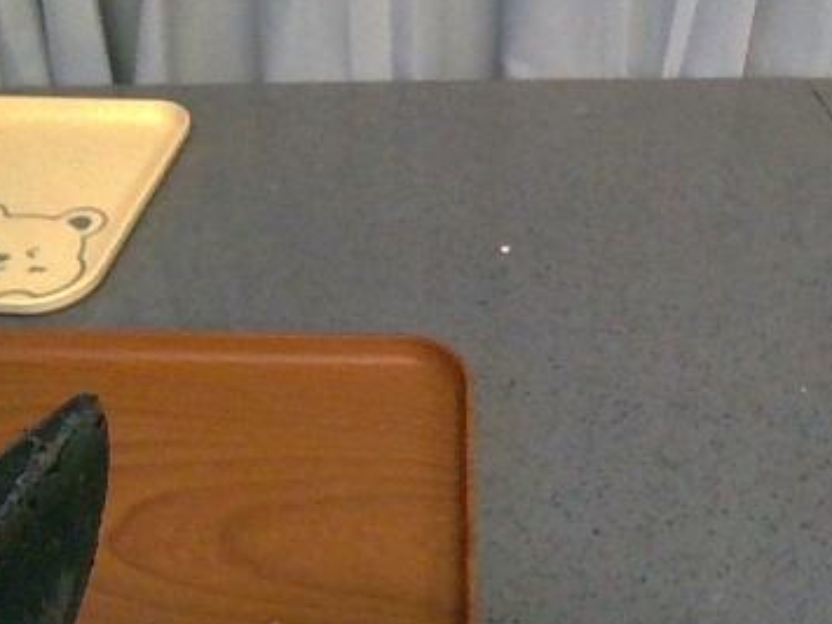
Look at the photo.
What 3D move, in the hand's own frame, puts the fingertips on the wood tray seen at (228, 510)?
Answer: 86 millimeters to the left, 224 millimeters down, 192 millimeters forward.
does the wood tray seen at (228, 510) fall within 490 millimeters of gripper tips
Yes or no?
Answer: Yes.
